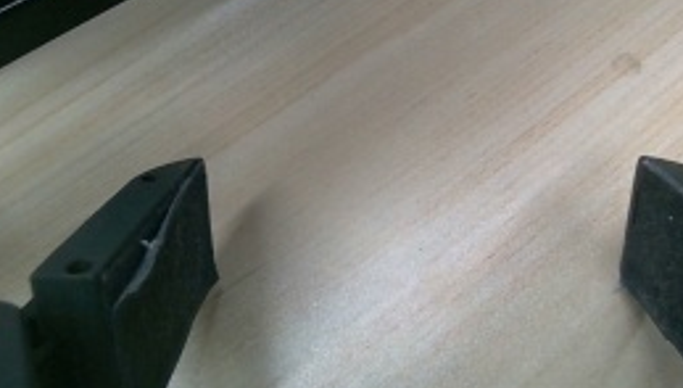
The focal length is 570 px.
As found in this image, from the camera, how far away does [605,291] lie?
0.103 metres

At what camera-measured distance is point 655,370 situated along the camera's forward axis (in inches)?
3.81

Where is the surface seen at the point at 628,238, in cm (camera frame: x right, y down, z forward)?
(4.7, 0.7, 9.1)

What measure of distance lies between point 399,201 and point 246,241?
0.030 meters

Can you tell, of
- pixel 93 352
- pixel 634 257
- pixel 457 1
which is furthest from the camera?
pixel 457 1

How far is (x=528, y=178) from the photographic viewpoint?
113 mm

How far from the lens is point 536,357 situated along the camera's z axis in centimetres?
9.9

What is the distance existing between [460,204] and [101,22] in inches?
3.69

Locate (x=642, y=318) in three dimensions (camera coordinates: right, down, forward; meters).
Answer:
(0.053, 0.022, 0.100)

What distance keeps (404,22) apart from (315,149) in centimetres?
3.9

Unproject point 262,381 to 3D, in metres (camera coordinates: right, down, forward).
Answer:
(-0.013, 0.032, 0.100)

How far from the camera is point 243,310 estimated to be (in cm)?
10.6

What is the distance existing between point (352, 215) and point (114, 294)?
0.055m

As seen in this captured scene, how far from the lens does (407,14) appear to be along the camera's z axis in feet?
0.431

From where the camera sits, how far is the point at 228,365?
10.2 cm

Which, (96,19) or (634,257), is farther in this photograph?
(96,19)

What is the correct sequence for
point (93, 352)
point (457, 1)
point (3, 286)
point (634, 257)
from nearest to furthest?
point (93, 352), point (634, 257), point (3, 286), point (457, 1)

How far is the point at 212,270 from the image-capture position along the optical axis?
0.351 ft

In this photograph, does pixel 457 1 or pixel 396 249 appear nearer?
pixel 396 249

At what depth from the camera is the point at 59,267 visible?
63mm

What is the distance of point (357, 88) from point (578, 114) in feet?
0.155

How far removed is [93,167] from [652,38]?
12.5 centimetres

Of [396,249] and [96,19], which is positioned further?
[96,19]
